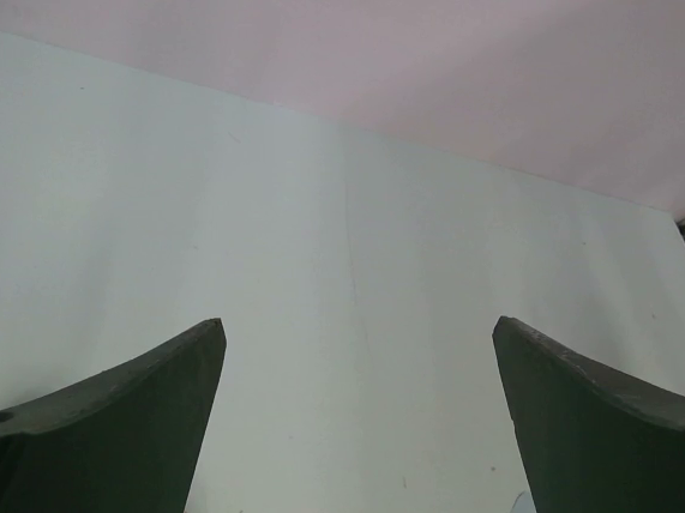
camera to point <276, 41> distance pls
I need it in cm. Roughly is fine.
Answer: 56 centimetres
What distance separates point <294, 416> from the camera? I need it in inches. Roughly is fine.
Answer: 17 inches
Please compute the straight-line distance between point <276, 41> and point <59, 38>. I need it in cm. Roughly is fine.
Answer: 25 centimetres
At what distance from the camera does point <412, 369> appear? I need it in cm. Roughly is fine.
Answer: 50 centimetres
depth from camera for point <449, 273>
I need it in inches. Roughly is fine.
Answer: 23 inches
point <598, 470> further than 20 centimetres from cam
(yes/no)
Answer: no
